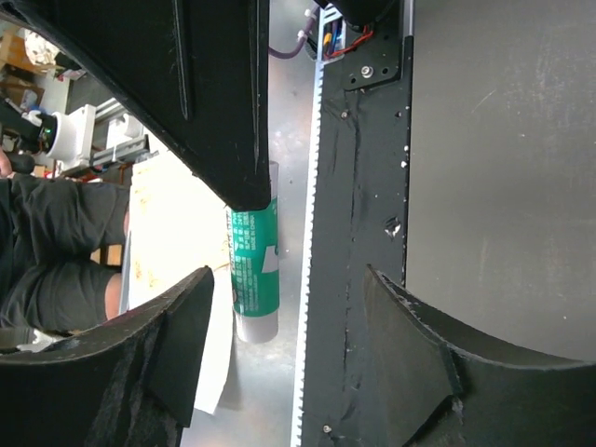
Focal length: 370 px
How far away does point (290, 430) sit from the point where this was shot in inches? Leave out the unit.

16.8

Quick one: depth of point (336, 196) in inches? Leave out the unit.

16.7

Tell me the distance from the camera to point (168, 302). Answer in inches. Leave out the unit.

4.1

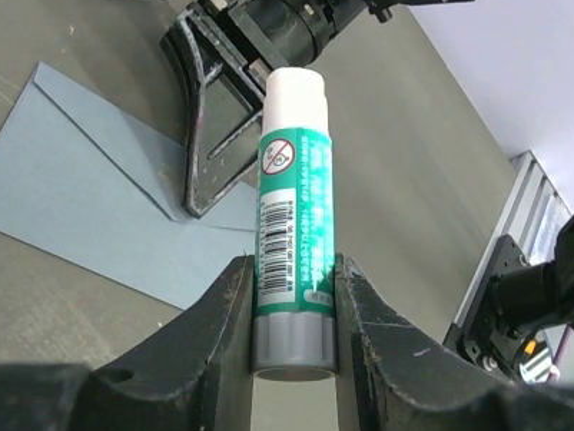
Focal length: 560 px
How far away does point (172, 55) sit from the point where this was shot in inches? Leave out the unit.

14.7

Quick one: depth of point (271, 86) in inches? Leave out the unit.

6.0

Tell me the distance from the camera to point (370, 56). Answer in inches. Leave out the unit.

23.9

